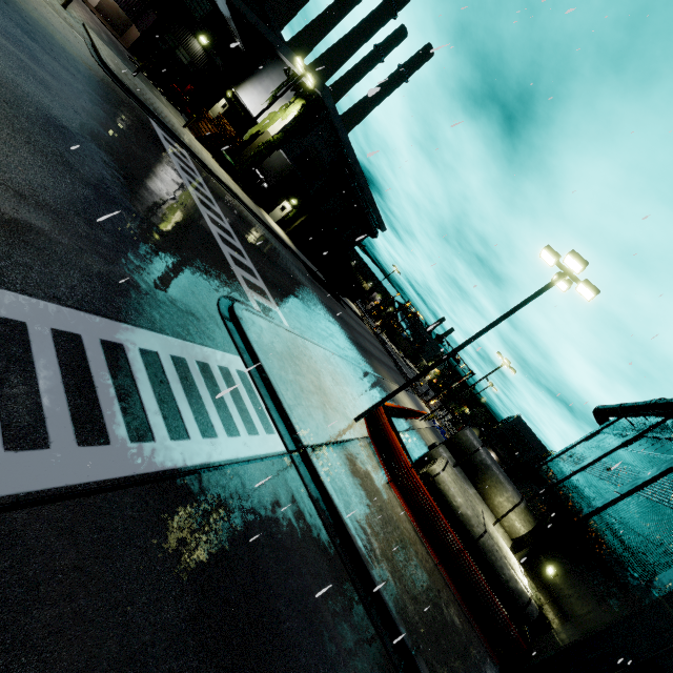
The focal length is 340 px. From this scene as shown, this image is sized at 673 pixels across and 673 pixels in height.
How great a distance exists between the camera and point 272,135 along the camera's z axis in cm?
2819

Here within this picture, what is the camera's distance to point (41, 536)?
3.22m

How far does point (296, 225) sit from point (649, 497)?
3537cm

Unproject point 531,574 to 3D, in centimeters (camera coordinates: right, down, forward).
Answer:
(884, 1080, 1526)

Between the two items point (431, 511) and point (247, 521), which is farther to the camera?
point (431, 511)

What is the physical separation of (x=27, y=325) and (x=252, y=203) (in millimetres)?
29195

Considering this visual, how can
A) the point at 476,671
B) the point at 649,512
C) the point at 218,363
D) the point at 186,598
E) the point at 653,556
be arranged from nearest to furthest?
the point at 186,598
the point at 218,363
the point at 476,671
the point at 653,556
the point at 649,512

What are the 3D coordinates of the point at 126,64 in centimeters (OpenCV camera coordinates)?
(-1390, -1801, 2230)

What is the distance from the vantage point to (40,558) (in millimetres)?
3117

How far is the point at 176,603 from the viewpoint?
3.87m

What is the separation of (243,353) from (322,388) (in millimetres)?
4299

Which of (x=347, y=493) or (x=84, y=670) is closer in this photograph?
(x=84, y=670)

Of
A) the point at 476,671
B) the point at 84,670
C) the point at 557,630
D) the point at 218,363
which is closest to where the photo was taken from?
the point at 84,670

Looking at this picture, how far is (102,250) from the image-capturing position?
7.00 meters

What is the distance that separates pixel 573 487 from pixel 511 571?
1311 centimetres

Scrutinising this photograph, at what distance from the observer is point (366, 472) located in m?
11.7

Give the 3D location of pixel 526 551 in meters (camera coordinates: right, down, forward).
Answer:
(9.62, 10.89, 17.05)

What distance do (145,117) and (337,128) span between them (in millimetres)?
17320

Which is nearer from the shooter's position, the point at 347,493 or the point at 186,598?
the point at 186,598

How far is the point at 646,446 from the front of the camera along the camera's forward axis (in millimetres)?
20969

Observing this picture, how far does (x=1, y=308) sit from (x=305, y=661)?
20.9ft

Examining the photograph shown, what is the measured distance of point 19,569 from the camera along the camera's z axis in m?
2.96

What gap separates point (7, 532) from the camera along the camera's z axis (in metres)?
3.04
